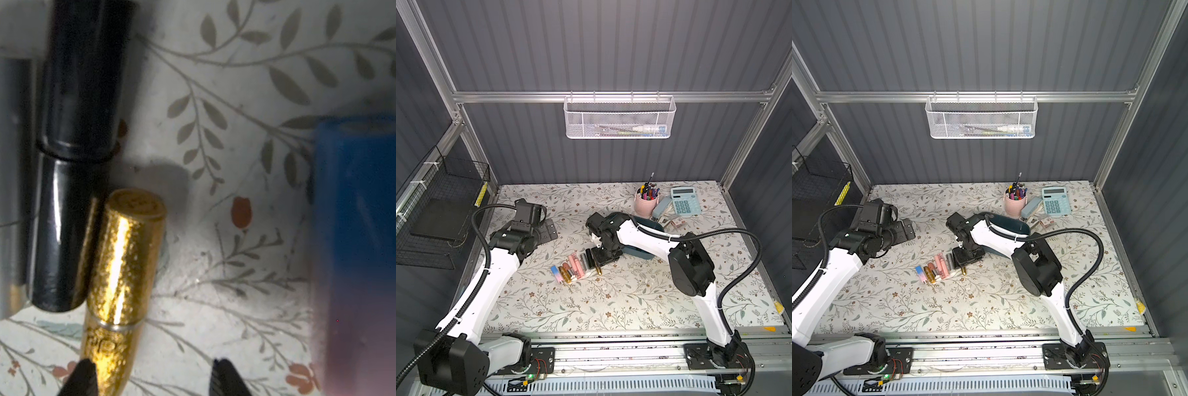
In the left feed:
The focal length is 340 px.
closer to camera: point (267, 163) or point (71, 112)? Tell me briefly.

Point (71, 112) is nearer the lens.

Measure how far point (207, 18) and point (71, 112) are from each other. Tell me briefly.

They're about 4.0 cm apart.

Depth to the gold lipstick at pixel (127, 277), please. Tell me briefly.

Close to 9.4 cm.

